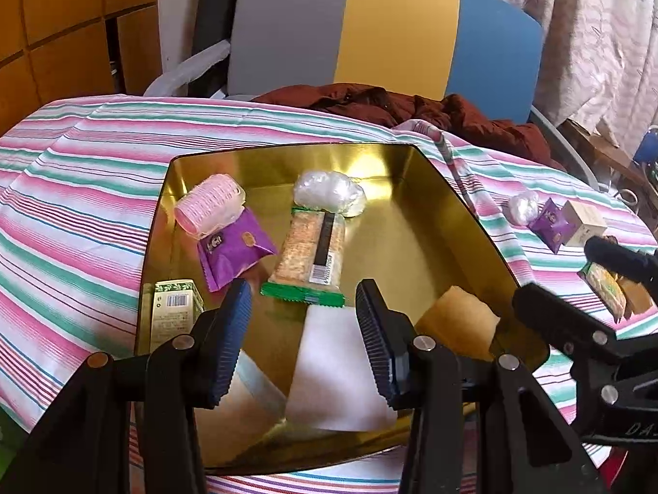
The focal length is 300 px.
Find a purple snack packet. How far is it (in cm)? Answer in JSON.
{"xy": [232, 249], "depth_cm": 22.7}
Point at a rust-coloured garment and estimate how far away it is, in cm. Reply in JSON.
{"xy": [380, 107], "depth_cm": 69.0}
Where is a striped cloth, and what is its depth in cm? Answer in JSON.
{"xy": [74, 172], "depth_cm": 33.6}
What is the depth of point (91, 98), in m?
0.532
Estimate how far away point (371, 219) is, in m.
0.308
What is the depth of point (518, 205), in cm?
32.5
